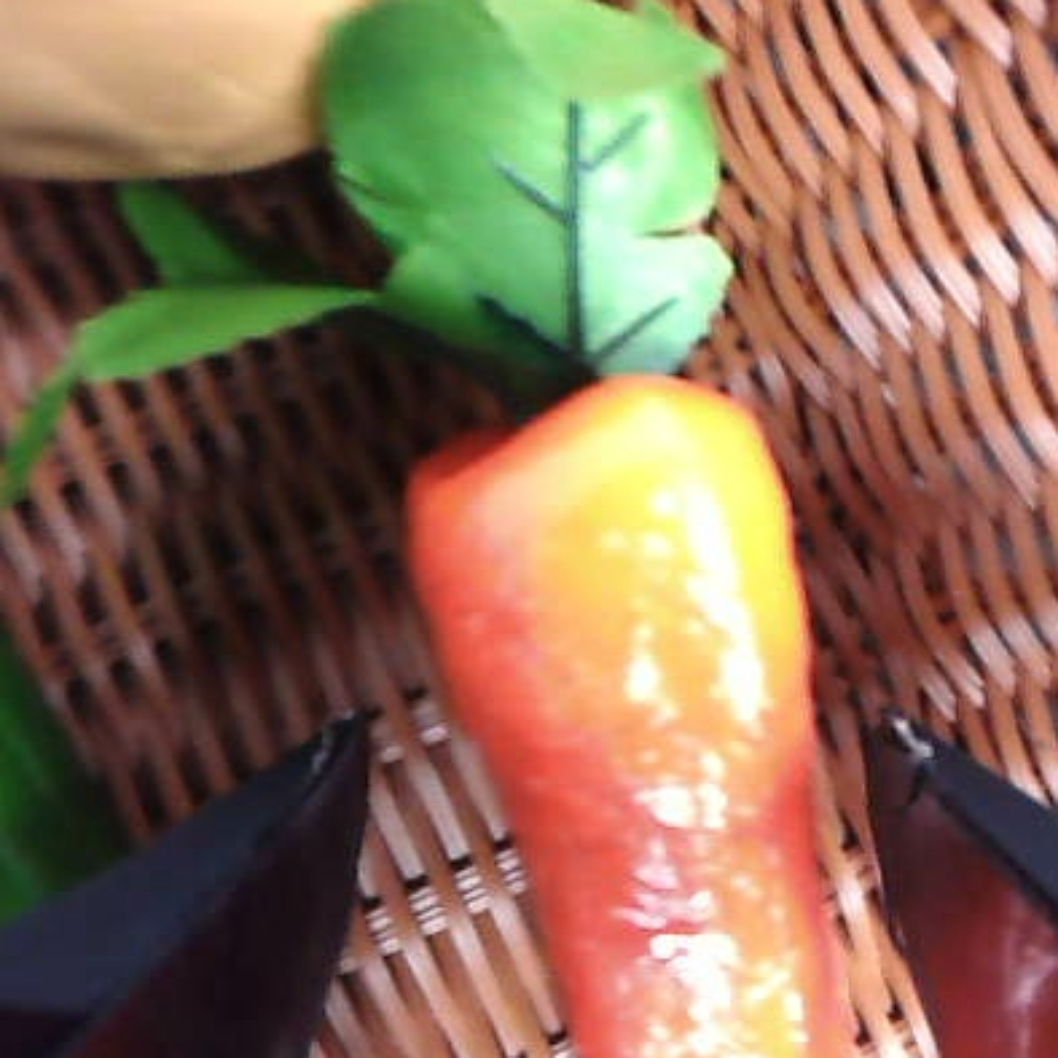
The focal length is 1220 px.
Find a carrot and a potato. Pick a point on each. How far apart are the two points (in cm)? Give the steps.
Carrot: at (605, 573), depth ≈ 11.6 cm
Potato: at (55, 20), depth ≈ 11.0 cm
Difference across the image ≈ 7.0 cm
Depth difference = 11.6 - 11.0 = 0.6 cm
Total distance = sqrt(difference across the image^2 + depth difference^2) = sqrt(7.0^2 + 0.6^2) = 7.0 cm
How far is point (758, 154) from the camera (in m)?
0.153
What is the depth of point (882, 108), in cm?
14.1
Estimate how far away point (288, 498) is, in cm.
15.4
